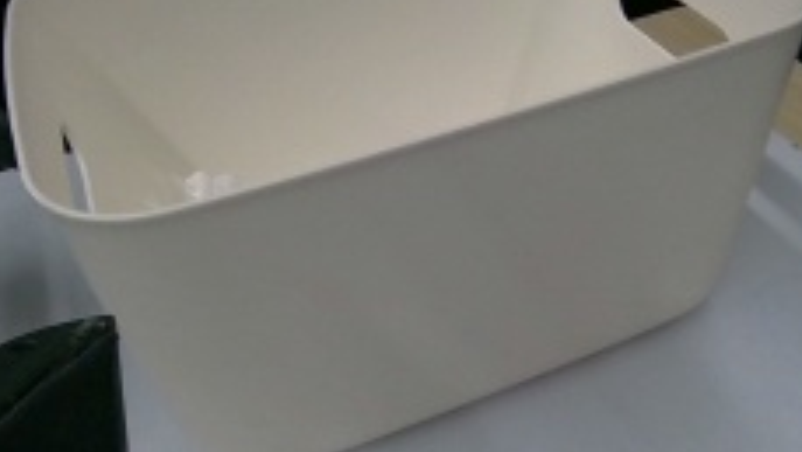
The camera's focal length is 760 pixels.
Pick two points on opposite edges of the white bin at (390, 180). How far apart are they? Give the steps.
Physical size: about 22.6 cm
Opposite edges: (68, 237), (786, 78)
Size in the image = sqrt((786 - 68)^2 + (237 - 78)^2) = 735 px
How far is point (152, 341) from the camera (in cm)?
22.6
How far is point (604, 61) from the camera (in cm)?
38.1
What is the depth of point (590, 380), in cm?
32.0
